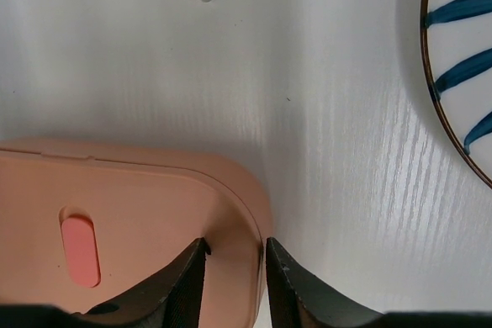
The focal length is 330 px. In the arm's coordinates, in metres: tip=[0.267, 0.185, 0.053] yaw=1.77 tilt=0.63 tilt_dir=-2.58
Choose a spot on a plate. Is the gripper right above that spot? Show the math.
Plate: pixel (465, 27)
Spot straight below the gripper: (233, 242)
Gap right in the picture ≈ 0.089 m
Gap up in the picture ≈ 0.092 m
Picture right, in the arm's axes = (cos(yaw), sin(yaw)) = (cos(1.77), sin(1.77)) = (-0.198, 0.980)
Picture up, in the arm's axes = (-sin(yaw), cos(yaw)) = (-0.980, -0.198)
Move = gap right · picture right + gap up · picture up = 0.089 · (-0.198, 0.980) + 0.092 · (-0.980, -0.198) = (-0.108, 0.069) m
New position = tip + move = (0.267, 0.185) + (-0.108, 0.069) = (0.159, 0.254) m
Distance to move = √((-0.108)² + 0.069²) = 0.128 m
Lined up (within 0.02 m)? 0.128 ≥ 0.02, so no
